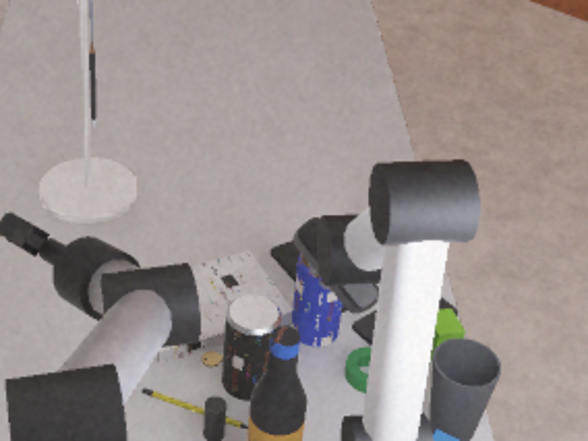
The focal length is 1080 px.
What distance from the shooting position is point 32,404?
799 millimetres

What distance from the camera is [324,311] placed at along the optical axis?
54.61 inches

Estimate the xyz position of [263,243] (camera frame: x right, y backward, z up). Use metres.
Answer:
(-0.044, -1.584, -0.033)

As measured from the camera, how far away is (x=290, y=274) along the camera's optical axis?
1527 mm

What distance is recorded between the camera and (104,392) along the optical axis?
0.814 m

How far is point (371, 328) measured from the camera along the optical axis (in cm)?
145.9

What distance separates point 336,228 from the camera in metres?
1.049

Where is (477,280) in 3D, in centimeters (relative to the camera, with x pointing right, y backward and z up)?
(41.8, -255.7, -13.5)

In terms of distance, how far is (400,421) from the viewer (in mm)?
1016

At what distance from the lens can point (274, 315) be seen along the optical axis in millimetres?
1296

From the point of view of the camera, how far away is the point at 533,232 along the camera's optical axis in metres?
2.711

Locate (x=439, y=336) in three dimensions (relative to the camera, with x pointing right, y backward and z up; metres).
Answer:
(0.182, -1.401, -0.144)
